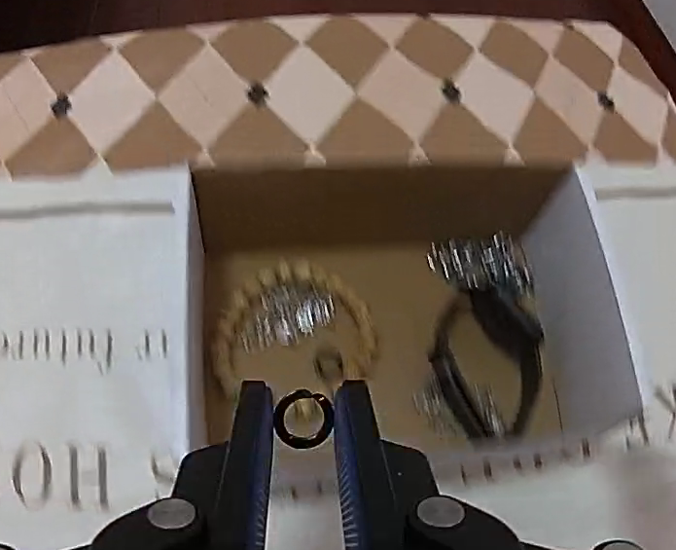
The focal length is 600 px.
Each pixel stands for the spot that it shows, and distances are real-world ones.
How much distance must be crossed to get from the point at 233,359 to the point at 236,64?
0.186 meters

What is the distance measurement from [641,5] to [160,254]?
3.928 feet

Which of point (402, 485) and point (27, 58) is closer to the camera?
point (402, 485)

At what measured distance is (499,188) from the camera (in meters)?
0.270

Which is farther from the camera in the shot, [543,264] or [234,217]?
[543,264]

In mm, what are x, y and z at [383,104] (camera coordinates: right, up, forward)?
(28, 102, 348)

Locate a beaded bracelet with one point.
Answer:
(295, 325)

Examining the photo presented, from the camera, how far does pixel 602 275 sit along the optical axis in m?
0.239

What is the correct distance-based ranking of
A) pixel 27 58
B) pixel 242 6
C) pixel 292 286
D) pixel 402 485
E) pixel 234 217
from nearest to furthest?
pixel 402 485 < pixel 234 217 < pixel 292 286 < pixel 27 58 < pixel 242 6

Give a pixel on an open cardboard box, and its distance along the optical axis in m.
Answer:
(597, 262), 0.243 m

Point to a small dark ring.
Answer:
[300, 417]

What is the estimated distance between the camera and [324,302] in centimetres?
28.6

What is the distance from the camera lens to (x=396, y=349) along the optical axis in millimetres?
283

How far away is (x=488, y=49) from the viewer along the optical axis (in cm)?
38.3

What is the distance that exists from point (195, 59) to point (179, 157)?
0.250 feet

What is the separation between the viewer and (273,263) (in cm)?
29.4

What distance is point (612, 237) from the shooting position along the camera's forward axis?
0.328m

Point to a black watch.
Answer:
(489, 348)

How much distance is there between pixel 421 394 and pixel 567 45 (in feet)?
0.949

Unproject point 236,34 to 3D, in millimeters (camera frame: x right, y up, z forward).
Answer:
(-64, 155, 360)

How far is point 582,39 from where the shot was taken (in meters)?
0.406
